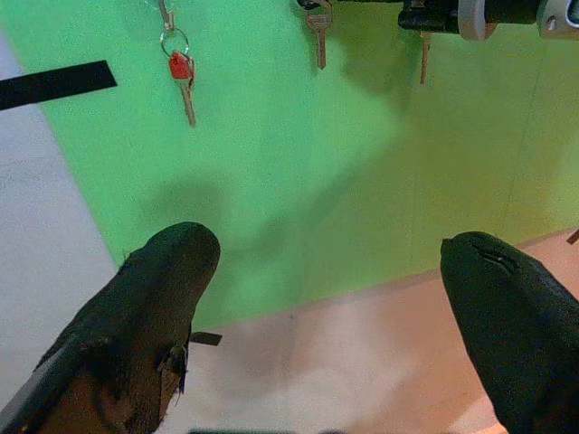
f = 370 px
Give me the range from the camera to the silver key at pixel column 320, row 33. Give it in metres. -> 0.250m
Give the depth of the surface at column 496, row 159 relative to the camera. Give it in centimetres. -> 36.2cm
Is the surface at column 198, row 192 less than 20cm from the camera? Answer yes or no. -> No
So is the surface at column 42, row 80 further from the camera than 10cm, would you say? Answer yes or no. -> Yes
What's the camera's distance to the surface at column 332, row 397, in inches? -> 20.0in
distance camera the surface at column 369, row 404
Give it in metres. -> 0.545m
